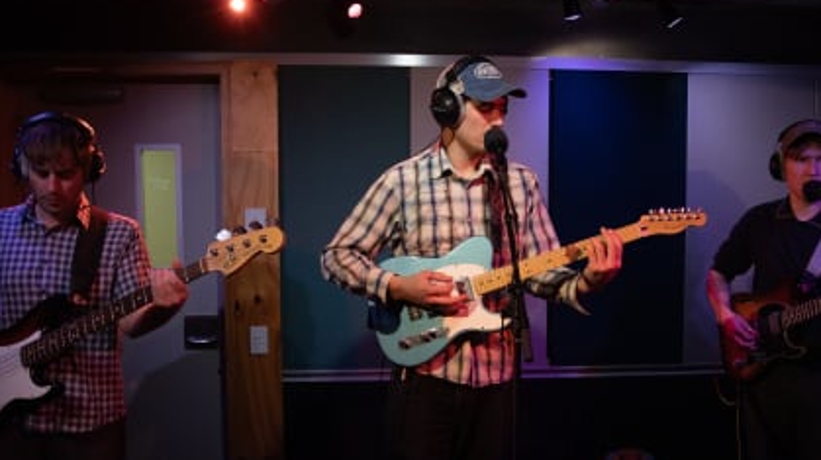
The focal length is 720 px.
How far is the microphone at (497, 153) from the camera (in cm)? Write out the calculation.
Opposite edges: (498, 125), (498, 173)
Real size across the view ≈ 14.0 cm
Size in the image = 173 - 125 = 48 px
Distance = focal length · real size / size in the image = 720 · 14.0 / 48 = 210.0 cm
